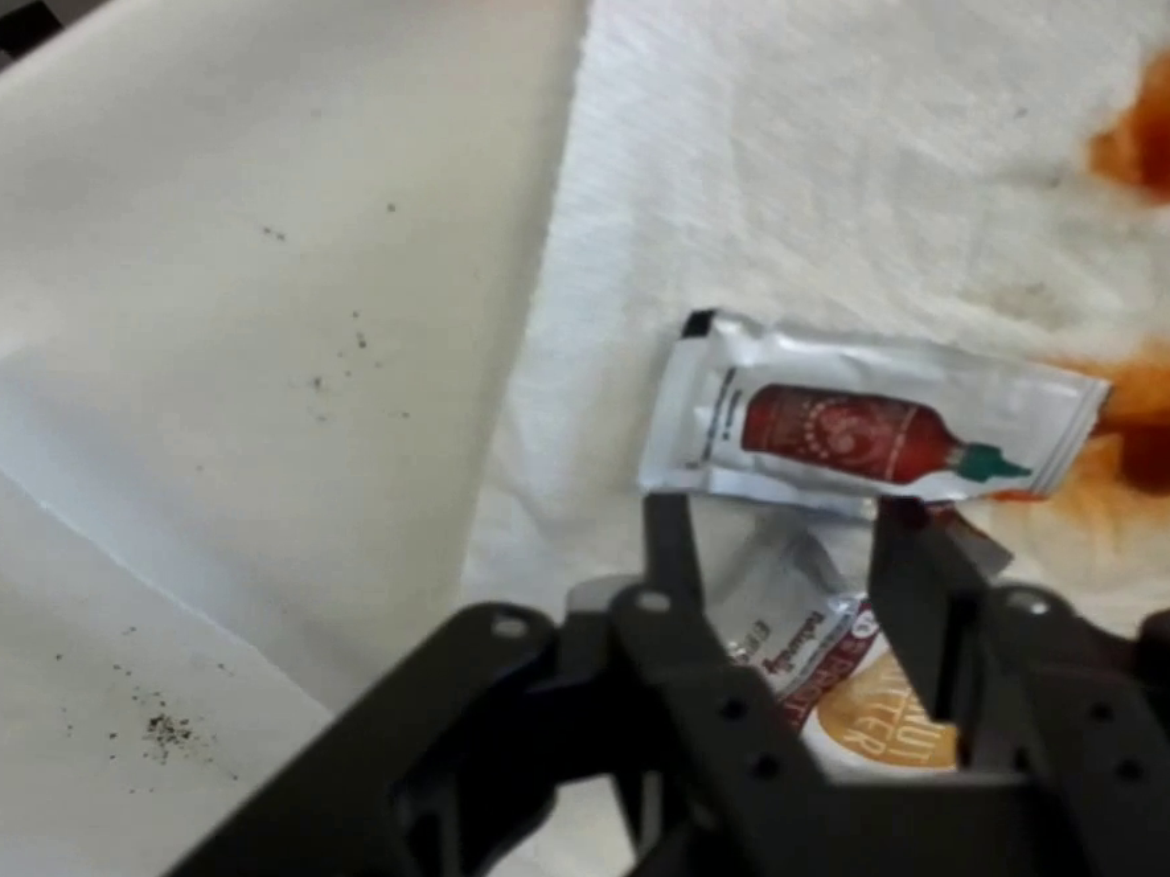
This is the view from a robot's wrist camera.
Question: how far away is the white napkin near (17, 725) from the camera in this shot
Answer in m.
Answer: 0.241 meters

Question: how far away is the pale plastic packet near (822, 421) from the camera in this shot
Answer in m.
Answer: 0.172 meters

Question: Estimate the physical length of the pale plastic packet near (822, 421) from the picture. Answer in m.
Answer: 0.077 meters

